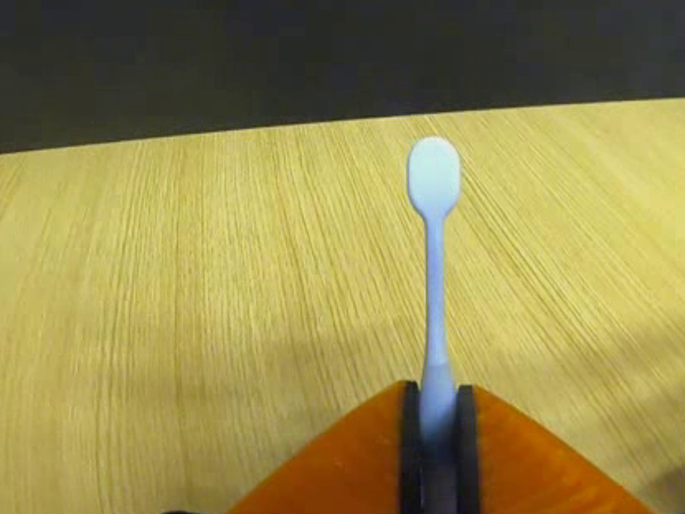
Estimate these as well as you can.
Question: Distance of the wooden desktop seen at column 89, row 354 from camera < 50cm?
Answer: Yes.

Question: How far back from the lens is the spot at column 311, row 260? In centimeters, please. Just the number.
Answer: 33.6

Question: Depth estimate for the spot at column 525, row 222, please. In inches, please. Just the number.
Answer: 14.2

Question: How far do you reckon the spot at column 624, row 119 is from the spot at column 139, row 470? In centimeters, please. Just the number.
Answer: 54.1

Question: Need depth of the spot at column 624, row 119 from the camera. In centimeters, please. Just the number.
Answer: 47.4

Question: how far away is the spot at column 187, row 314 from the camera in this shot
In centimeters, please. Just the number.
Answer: 29.7

